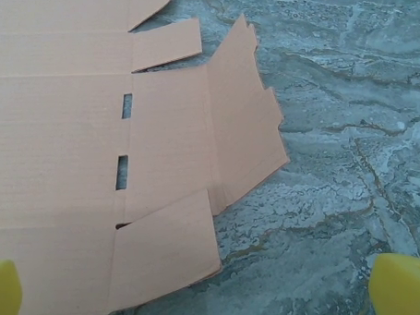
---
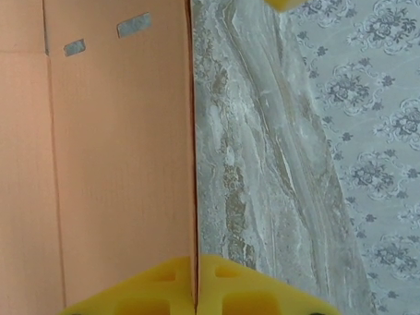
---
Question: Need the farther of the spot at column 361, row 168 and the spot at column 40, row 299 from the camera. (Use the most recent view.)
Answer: The spot at column 361, row 168.

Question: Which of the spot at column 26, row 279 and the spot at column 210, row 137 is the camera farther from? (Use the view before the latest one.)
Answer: The spot at column 210, row 137.

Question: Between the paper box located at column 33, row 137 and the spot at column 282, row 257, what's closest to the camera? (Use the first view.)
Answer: The spot at column 282, row 257.

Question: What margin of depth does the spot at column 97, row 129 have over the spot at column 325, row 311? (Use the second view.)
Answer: About 6.9 centimeters.

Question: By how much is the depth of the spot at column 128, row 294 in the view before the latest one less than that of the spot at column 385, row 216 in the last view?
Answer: 34.6 centimeters.

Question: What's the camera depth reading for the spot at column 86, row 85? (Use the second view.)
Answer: About 13.7 centimeters.

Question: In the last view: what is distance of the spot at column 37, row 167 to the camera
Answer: About 16.4 centimeters.

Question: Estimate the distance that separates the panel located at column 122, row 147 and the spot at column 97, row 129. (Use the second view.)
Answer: About 1.7 centimeters.

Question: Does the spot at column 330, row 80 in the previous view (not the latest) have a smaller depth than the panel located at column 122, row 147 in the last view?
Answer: No.

